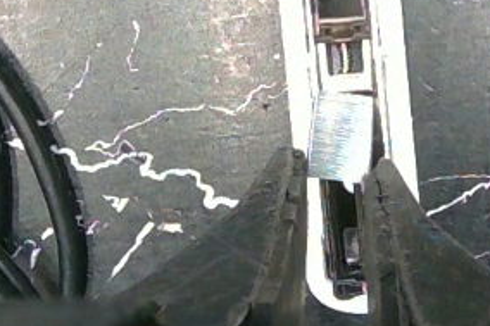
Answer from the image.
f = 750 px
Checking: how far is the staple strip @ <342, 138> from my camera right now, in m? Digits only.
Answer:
0.146
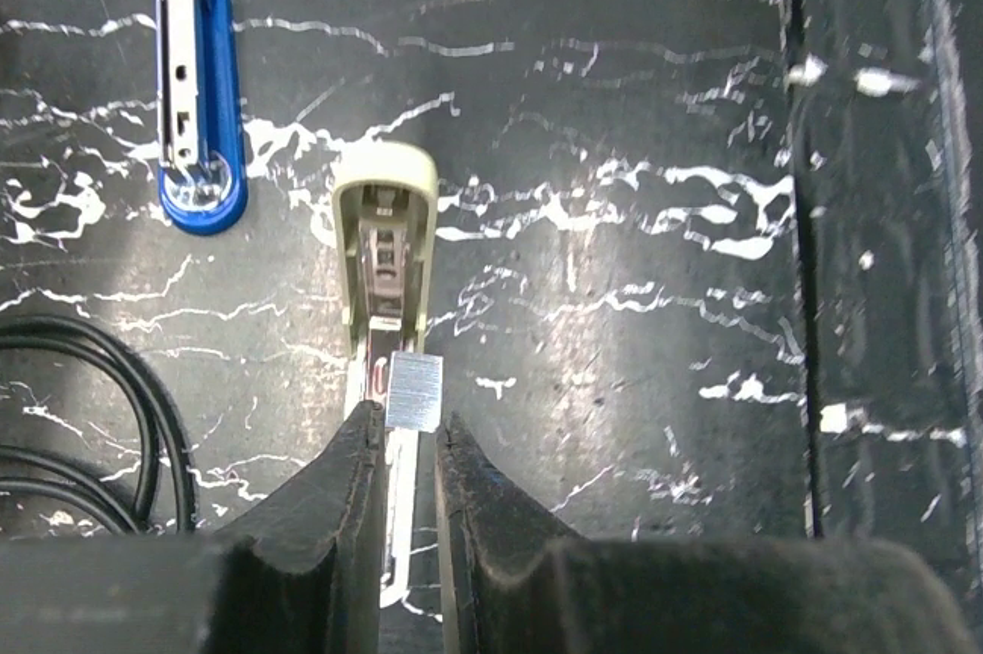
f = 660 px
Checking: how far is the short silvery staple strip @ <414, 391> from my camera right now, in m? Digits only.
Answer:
0.150
